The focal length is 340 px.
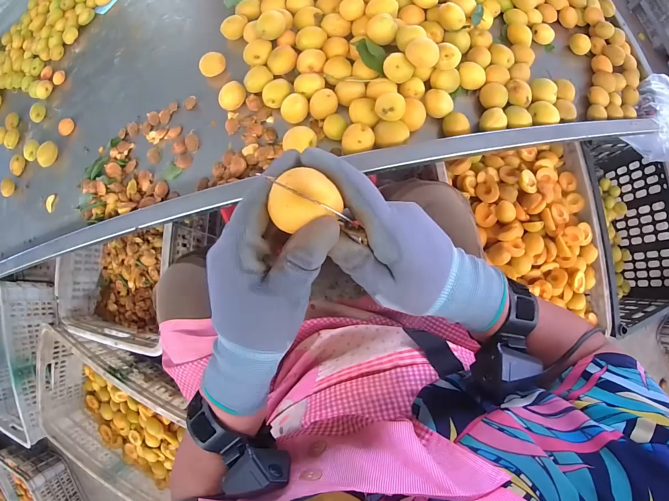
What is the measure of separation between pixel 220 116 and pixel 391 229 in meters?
0.39

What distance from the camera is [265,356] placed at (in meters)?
0.21

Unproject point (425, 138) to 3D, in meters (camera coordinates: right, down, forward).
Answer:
(0.135, -0.170, 0.482)

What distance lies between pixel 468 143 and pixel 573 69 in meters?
0.32

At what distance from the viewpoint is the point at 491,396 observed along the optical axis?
0.779ft

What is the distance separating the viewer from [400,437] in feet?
0.68

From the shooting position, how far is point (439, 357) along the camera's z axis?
337mm

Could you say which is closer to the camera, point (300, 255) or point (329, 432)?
point (300, 255)

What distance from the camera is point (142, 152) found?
47.1 cm

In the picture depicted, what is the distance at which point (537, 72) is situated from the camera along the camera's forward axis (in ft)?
1.47

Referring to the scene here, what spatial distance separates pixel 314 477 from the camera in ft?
0.65

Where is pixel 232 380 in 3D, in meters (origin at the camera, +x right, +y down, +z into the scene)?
(-0.070, 0.088, 0.210)

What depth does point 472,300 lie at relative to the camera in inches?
9.33

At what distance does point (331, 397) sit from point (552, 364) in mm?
218

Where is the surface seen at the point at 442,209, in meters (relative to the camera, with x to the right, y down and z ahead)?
(0.130, -0.049, 0.394)

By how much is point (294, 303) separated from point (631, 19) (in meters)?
2.26

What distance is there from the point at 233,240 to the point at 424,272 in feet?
0.41

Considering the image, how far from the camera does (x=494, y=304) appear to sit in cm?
23.9

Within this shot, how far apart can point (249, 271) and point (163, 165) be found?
37.7 cm

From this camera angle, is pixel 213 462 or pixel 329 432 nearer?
pixel 213 462
